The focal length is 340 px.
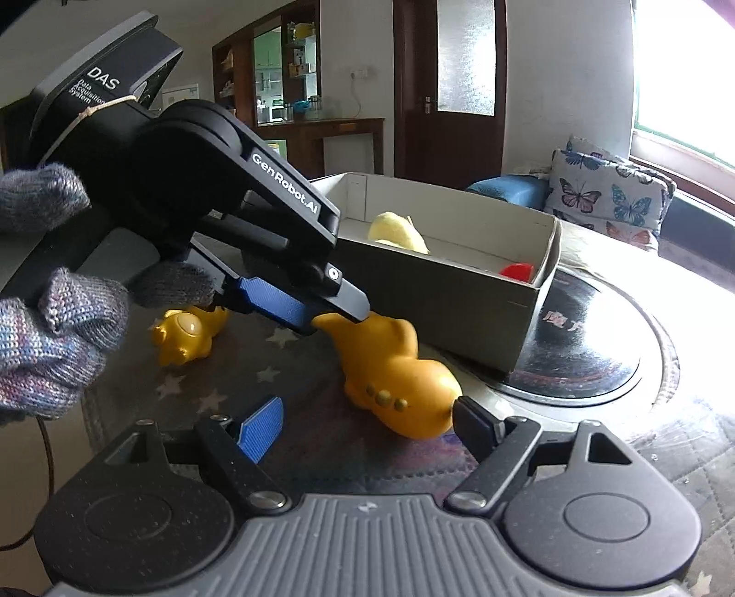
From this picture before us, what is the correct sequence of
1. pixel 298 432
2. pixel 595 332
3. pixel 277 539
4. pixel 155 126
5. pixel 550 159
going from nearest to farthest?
pixel 277 539
pixel 155 126
pixel 298 432
pixel 595 332
pixel 550 159

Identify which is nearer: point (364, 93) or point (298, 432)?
point (298, 432)

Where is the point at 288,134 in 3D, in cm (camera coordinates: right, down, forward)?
(-55.5, -128.3, 209.1)

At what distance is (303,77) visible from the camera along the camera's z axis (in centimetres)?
275.8

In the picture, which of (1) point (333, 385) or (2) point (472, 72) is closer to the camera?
(1) point (333, 385)

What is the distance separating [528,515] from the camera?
49 millimetres

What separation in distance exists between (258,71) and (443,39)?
264.2 cm

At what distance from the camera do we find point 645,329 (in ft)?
0.88

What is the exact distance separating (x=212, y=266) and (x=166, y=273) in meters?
0.05

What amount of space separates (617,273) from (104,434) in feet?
1.88

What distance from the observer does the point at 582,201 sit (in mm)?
1294

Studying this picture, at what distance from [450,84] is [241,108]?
2787mm

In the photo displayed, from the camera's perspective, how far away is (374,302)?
0.857 feet

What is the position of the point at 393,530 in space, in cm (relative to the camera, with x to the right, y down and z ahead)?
(0.4, 3.5, 4.9)

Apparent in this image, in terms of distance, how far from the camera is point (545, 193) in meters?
1.45

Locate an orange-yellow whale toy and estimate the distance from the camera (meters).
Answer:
[395, 372], 0.170 meters

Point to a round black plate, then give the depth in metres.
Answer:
(593, 354), 0.245 metres

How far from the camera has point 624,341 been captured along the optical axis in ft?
0.84

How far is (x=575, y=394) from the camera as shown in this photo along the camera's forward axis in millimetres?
209
